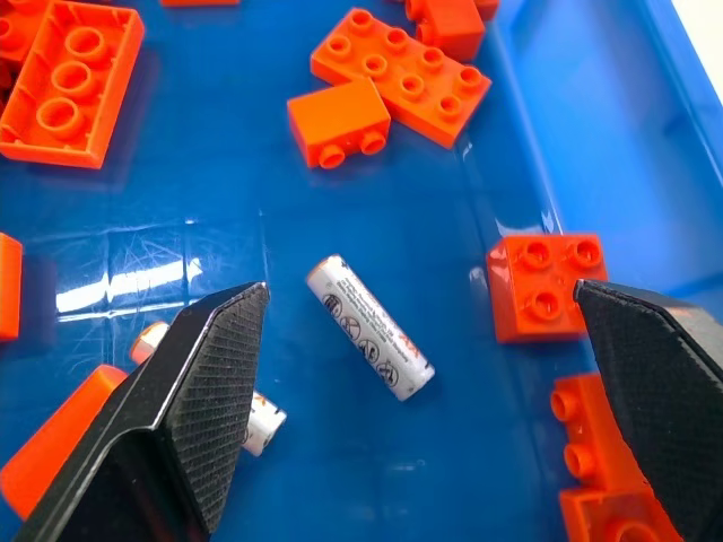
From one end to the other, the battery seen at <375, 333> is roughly 4.4 centimeters.
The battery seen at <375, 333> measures 1.2 centimeters across.
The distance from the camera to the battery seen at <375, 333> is 12.3 centimeters.
